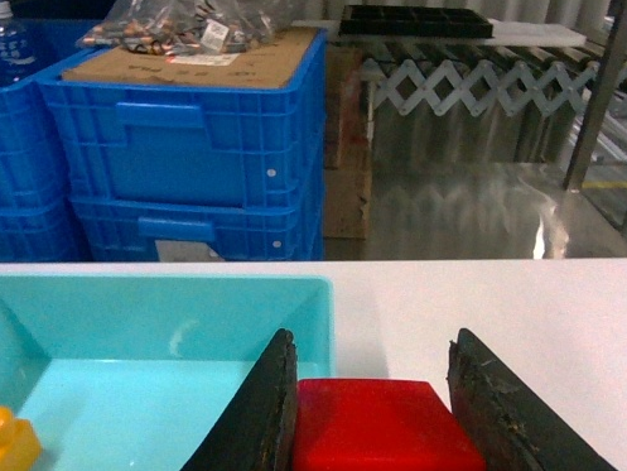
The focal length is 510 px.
the blue box seen at (x=322, y=308) depth estimate (centimeters) = 44.2
the blue box seen at (x=322, y=308) → the spot at pixel (x=177, y=76) length (centimeters) = 40.8
the spot at pixel (x=120, y=164) range from camera (centimeters) = 65.9
the silver expanding lattice seen at (x=480, y=85) to the spot at pixel (x=163, y=381) straight line (centimeters) = 136.5
